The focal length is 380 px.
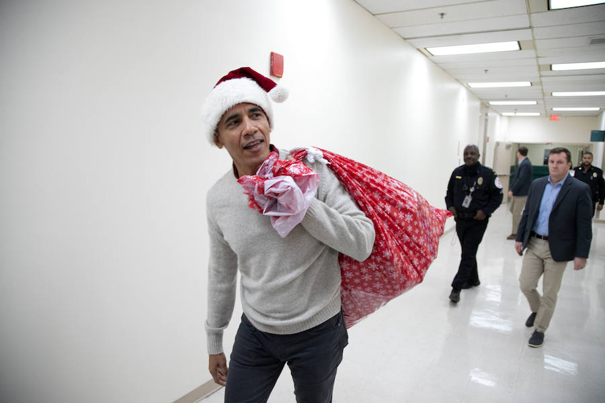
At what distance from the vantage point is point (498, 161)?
12.6m

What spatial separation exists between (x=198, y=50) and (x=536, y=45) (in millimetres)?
4834

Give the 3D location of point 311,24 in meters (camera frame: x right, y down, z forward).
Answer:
(0.07, -1.38, 2.98)

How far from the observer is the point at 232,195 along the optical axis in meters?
1.22

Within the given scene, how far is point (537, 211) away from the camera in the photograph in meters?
2.96

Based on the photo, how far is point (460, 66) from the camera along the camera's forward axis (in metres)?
6.44

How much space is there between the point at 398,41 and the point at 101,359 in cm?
466

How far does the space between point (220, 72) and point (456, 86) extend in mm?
6805

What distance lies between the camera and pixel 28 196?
1502 millimetres

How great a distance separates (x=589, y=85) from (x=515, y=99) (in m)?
2.43

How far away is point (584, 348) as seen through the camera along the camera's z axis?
9.74 ft

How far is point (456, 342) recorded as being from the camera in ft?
9.91

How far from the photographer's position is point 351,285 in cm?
130

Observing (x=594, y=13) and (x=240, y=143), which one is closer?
(x=240, y=143)

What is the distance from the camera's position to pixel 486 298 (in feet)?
12.9

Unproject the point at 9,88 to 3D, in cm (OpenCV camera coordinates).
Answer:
(-110, -42, 143)

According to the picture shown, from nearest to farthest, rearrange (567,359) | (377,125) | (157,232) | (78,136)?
(78,136) → (157,232) → (567,359) → (377,125)

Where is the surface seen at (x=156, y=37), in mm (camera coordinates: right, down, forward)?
(-713, -798, 1860)

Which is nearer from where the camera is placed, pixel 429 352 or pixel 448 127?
pixel 429 352

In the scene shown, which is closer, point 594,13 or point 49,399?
point 49,399

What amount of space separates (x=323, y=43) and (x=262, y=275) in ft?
8.21

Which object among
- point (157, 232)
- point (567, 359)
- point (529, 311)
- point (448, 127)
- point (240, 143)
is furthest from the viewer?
point (448, 127)

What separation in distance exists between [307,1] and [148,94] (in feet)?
5.38
